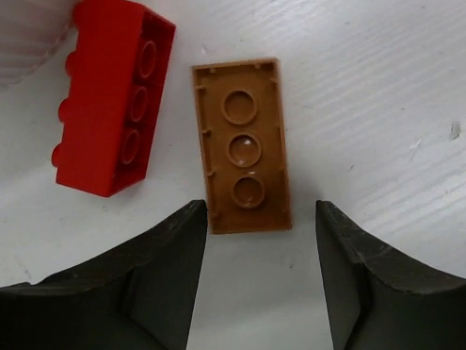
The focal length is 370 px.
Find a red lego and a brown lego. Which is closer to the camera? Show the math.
Red lego: at (115, 93), depth ~ 11.8 cm
Brown lego: at (242, 144), depth ~ 14.4 cm
Compare the depths: 11.8 < 14.4
Closer: red lego
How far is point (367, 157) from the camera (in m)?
0.146
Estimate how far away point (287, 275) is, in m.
0.157
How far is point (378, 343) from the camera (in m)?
0.064
